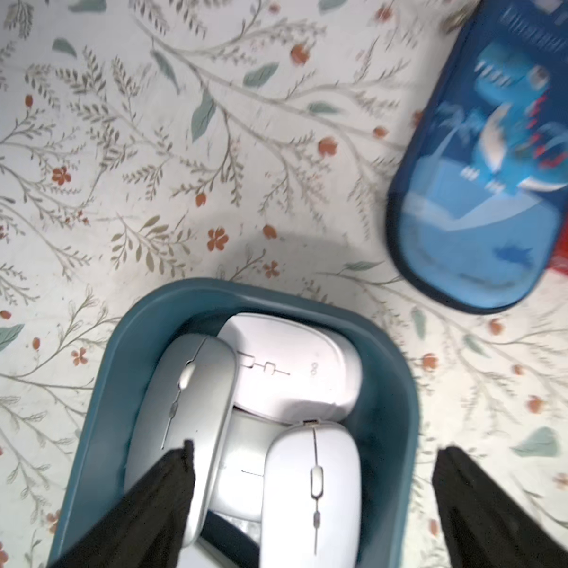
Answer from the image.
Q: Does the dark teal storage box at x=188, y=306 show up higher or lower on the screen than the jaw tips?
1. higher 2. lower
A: 1.
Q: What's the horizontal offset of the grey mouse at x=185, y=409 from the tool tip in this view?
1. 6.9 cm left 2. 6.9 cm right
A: 1.
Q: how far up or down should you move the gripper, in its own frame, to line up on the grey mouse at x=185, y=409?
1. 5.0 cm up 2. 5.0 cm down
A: 2.
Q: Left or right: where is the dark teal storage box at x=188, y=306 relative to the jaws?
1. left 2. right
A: 1.
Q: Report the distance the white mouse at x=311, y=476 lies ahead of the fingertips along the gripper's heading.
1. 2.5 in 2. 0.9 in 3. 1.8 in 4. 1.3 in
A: 3.
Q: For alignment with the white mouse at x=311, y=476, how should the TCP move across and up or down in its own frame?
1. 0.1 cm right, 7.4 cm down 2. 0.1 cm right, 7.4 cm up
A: 1.
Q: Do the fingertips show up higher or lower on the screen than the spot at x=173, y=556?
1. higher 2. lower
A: 1.
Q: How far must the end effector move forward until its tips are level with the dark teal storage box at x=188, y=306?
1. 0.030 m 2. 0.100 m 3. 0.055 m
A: 2.
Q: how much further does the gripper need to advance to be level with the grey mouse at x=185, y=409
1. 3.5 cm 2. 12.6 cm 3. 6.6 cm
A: 3.
